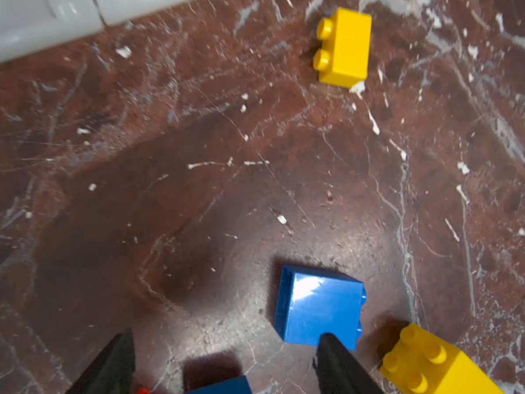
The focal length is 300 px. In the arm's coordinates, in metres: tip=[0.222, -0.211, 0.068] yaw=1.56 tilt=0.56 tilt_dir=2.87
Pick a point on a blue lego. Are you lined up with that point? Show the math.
Blue lego: at (320, 298)
Where the gripper would land: (203, 294)
Offset right in the image ≈ 0.056 m
Offset up in the image ≈ 0.000 m
Image right, in the arm's axes = (cos(yaw), sin(yaw)) = (cos(1.56), sin(1.56)) = (0.011, 1.000)
Image up, in the arm's axes = (-sin(yaw), cos(yaw)) = (-1.000, 0.011)
Move = offset right * image right + offset up * image up = 0.056 * (0.011, 1.000) + 0.000 * (-1.000, 0.011) = (0.001, 0.056) m
Target = tip + move = (0.222, -0.211) + (0.001, 0.056) = (0.223, -0.155) m
Distance to move = sqrt(0.001^2 + 0.056^2) = 0.056 m
Lined up (within 0.02 m)? 0.056 >= 0.02, so no
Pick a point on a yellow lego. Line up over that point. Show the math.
Yellow lego: at (427, 367)
Where the gripper would land: (203, 294)
Offset right in the image ≈ 0.108 m
Offset up in the image ≈ -0.033 m
Image right, in the arm's axes = (cos(yaw), sin(yaw)) = (cos(1.56), sin(1.56)) = (0.011, 1.000)
Image up, in the arm's axes = (-sin(yaw), cos(yaw)) = (-1.000, 0.011)
Move = offset right * image right + offset up * image up = 0.108 * (0.011, 1.000) + (-0.033) * (-1.000, 0.011) = (0.034, 0.108) m
Target = tip + move = (0.222, -0.211) + (0.034, 0.108) = (0.256, -0.103) m
Distance to move = sqrt(0.034^2 + 0.108^2) = 0.113 m
Lined up before the move (within 0.02 m)? 0.113 >= 0.02, so no
